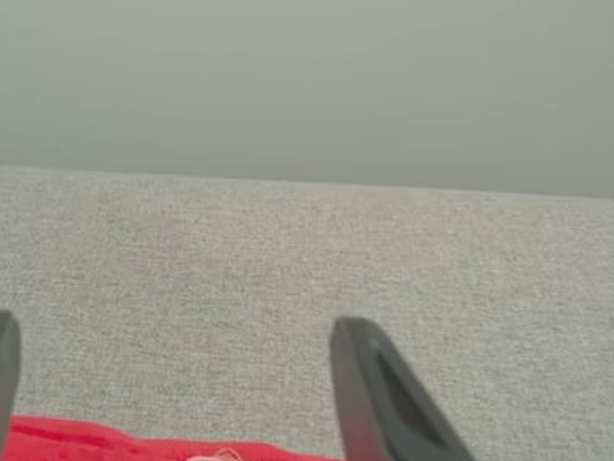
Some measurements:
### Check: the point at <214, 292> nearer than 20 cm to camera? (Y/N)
N

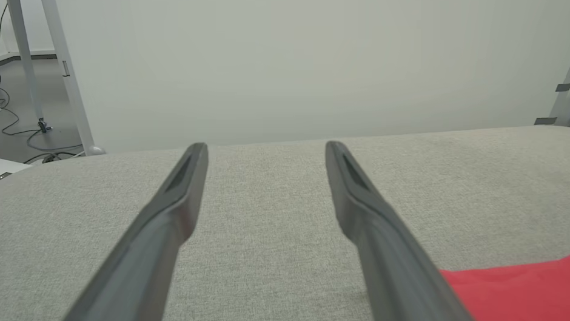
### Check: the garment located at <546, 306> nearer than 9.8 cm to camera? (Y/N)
N

